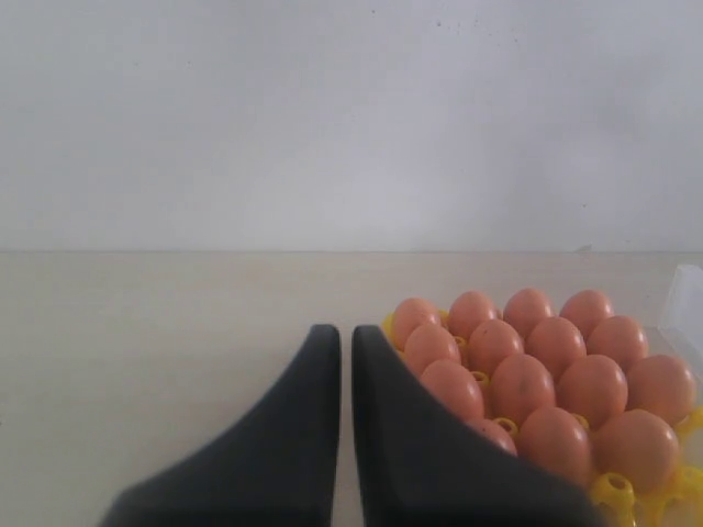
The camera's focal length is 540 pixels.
[request] Is pixel x=679, y=97 more distant from the camera than 41 inches? Return JSON.
[reply] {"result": false}
[request] Between pixel x=60, y=147 and pixel x=611, y=132, how far is it, in inches? Return JSON.
[reply] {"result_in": 25.9}
[request] Depth estimate for pixel x=611, y=132, please. (Unit: inches) Return JSON.
[reply] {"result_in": 25.9}
[request] Could you figure out which of pixel x=560, y=78 and pixel x=391, y=366 is farther away? Return JSON.
[reply] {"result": "pixel x=560, y=78"}
[request] I'd like to know which is nearer the camera: pixel x=326, y=203 or pixel x=248, y=47. Return JSON.
[reply] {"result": "pixel x=248, y=47"}
[request] depth from camera for pixel x=60, y=147
(Unit: inches) Return JSON.
[reply] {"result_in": 25.4}
[request] What's the distance between pixel x=326, y=203 and pixel x=560, y=78, in inches? Return JSON.
[reply] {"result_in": 12.2}
